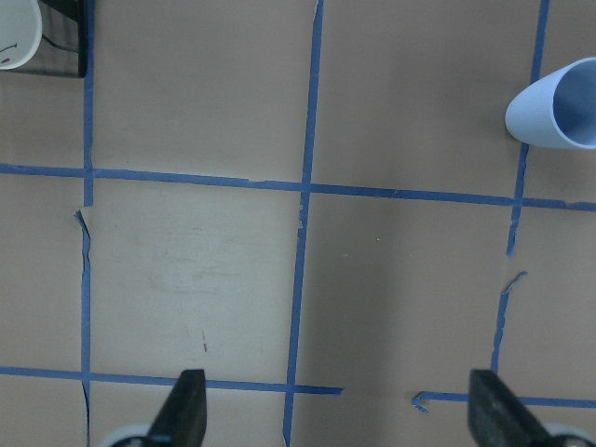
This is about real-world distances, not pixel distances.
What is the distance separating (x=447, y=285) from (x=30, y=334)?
1.590 ft

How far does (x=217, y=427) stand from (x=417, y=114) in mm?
431

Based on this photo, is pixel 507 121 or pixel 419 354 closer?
pixel 507 121

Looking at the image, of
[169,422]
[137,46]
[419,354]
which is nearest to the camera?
[169,422]

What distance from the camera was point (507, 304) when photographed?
50.2 cm

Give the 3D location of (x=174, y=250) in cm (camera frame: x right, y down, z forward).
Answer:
(-14.2, 2.8, 48.7)

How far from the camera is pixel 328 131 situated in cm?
47.3

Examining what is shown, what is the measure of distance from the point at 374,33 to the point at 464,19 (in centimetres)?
9.7

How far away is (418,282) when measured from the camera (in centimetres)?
49.7

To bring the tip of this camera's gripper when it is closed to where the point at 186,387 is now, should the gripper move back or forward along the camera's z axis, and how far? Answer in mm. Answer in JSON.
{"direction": "back", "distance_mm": 30}

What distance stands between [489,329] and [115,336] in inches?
17.15

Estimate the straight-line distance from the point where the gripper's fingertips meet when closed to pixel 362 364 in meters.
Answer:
0.369

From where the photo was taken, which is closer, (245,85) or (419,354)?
(245,85)

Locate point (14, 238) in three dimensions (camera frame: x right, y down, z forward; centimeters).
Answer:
(-32.0, 1.5, 48.2)

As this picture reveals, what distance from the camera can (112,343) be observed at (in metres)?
0.500

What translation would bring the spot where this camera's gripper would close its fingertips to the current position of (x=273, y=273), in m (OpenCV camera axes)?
(-0.043, -0.003, 0.332)

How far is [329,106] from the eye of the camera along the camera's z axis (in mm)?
470

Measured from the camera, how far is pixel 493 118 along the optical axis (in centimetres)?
47.5

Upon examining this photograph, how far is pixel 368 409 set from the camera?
516 mm

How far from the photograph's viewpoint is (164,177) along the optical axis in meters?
0.476

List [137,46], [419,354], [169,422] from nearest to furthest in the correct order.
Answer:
[169,422]
[137,46]
[419,354]

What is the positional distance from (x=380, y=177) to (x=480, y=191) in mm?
114

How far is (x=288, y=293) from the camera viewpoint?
0.496 m

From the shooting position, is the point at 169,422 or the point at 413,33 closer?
the point at 169,422

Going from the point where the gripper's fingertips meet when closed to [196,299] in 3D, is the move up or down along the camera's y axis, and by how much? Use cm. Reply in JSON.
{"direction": "down", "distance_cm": 2.7}

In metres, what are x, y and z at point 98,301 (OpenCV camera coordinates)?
(-0.231, 0.087, 0.493)

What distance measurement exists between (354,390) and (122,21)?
1.592 feet
